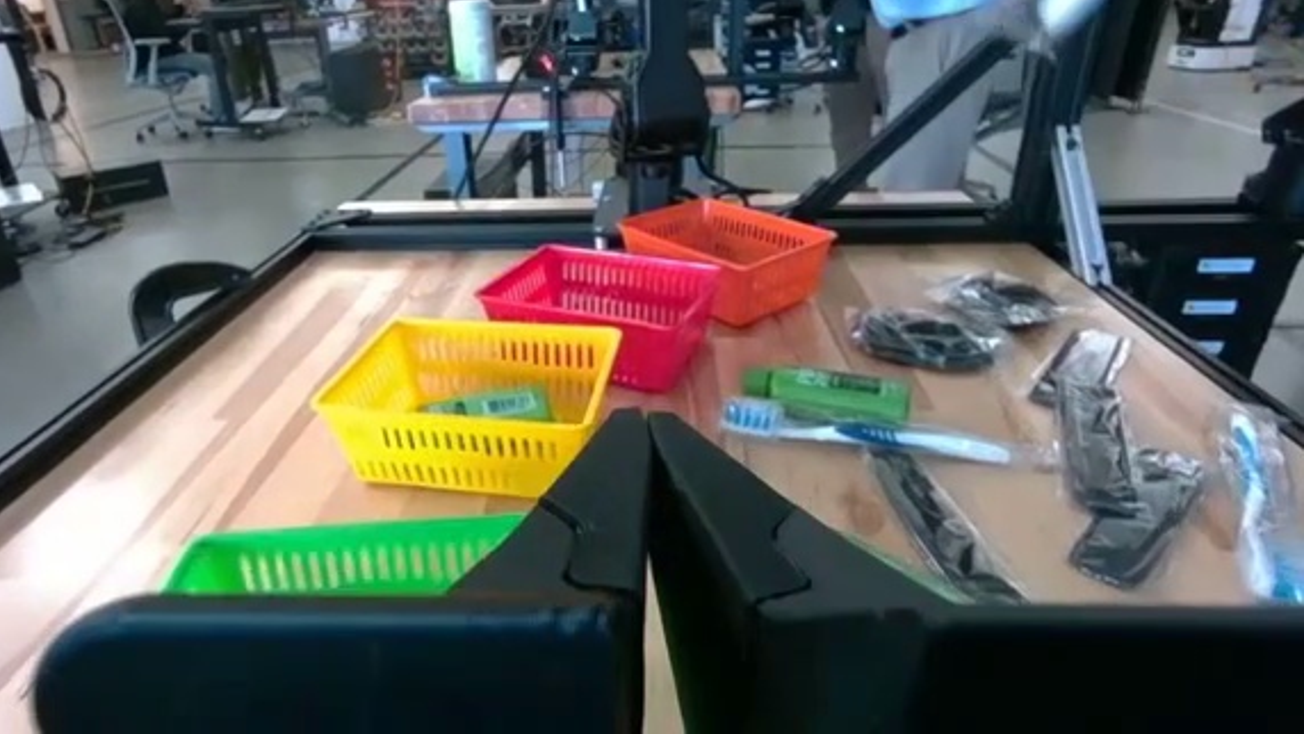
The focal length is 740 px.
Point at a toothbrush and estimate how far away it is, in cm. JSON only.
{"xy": [753, 416], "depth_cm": 44.6}
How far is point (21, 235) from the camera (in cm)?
345.9
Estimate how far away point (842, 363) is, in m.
0.52
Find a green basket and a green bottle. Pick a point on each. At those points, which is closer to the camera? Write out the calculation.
Green basket: at (404, 555), depth ≈ 29.9 cm
Green bottle: at (835, 395), depth ≈ 44.0 cm
Compare the depths: 29.9 < 44.0
Closer: green basket
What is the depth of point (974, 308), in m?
0.58
